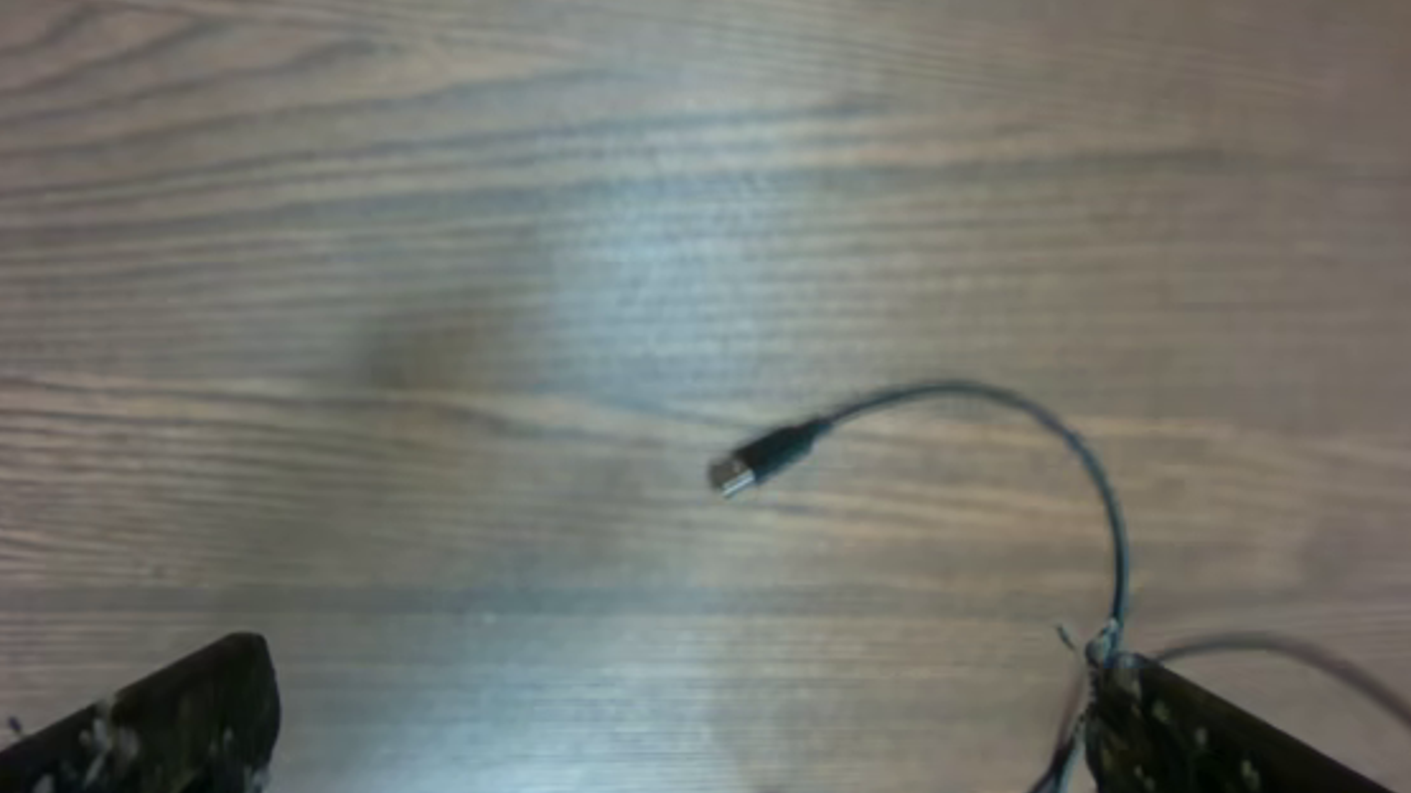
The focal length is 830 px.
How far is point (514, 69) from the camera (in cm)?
29.1
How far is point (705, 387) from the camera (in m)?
0.314
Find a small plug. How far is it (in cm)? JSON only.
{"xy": [779, 448], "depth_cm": 31.9}
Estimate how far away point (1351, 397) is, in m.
0.371
